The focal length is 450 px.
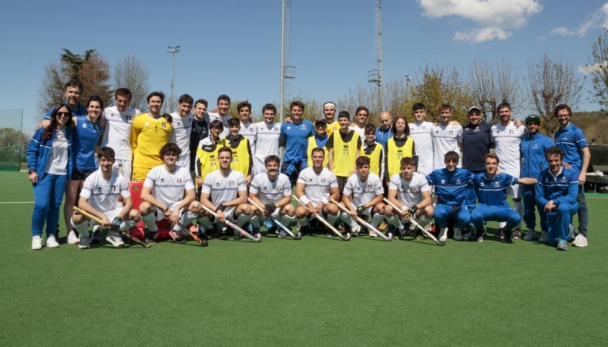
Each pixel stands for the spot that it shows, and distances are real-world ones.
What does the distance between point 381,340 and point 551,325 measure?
3.99 ft

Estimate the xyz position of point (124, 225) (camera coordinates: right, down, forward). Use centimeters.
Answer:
(-224, 65, 564)

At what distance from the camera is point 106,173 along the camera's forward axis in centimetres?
565

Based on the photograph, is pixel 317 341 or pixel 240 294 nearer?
pixel 317 341

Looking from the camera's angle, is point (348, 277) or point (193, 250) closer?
point (348, 277)

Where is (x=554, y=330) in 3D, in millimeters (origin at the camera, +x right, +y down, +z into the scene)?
(1624, 1017, 2930)

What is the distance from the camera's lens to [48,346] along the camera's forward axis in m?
2.60

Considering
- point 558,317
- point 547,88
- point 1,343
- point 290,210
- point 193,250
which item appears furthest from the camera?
point 547,88

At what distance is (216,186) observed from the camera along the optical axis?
633 cm

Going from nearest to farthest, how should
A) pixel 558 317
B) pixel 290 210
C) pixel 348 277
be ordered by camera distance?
1. pixel 558 317
2. pixel 348 277
3. pixel 290 210

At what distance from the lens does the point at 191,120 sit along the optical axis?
6.84 metres

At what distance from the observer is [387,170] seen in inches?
284

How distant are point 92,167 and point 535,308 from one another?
5297 millimetres

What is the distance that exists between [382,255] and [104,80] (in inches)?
1360

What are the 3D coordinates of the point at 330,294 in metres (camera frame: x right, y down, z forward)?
(0.21, 0.97, 3.62)

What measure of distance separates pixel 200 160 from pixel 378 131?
3032 millimetres

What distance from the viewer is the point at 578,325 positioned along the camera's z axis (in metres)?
3.02

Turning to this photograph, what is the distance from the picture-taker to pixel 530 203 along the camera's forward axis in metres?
6.55

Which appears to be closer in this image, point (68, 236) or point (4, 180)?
point (68, 236)

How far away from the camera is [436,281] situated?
404 cm

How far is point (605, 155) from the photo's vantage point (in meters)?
16.8

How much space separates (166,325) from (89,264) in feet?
6.91

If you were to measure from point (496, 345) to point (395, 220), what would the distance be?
12.5 feet
